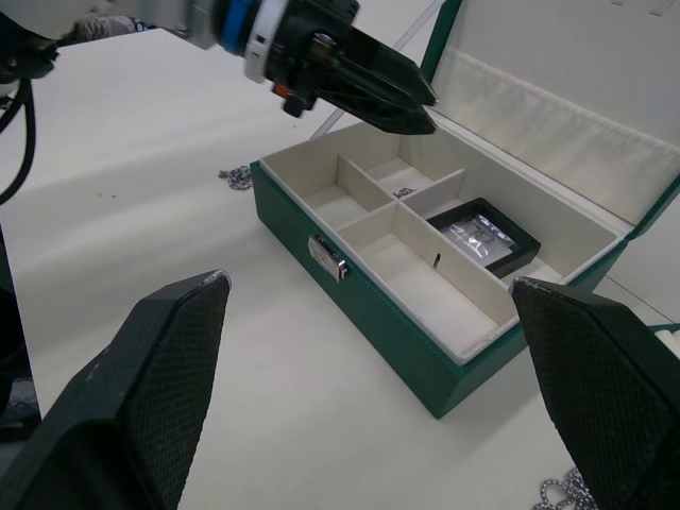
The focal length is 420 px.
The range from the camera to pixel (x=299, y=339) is 28.4 cm.
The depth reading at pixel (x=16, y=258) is 32.8 cm.
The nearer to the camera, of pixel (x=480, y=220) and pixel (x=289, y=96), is pixel (x=289, y=96).
